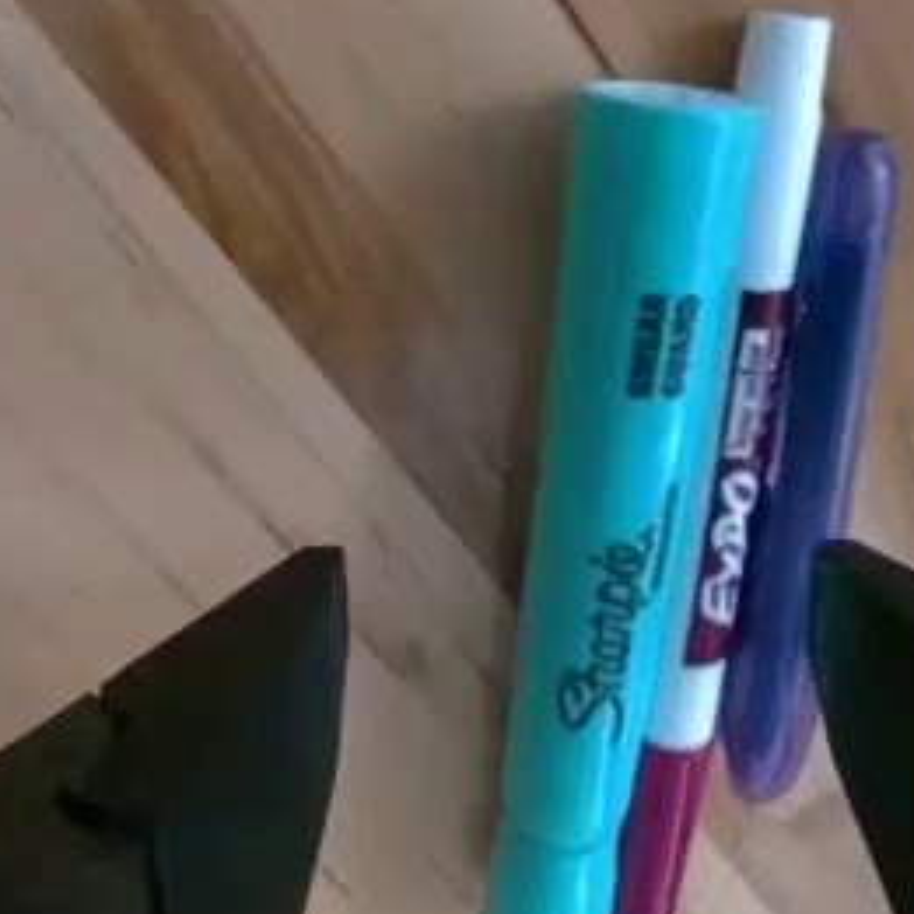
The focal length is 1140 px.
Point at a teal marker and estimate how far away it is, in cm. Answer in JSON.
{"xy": [660, 134], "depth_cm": 10.8}
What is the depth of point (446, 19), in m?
0.116
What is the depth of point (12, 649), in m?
0.137
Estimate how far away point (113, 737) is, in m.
0.068
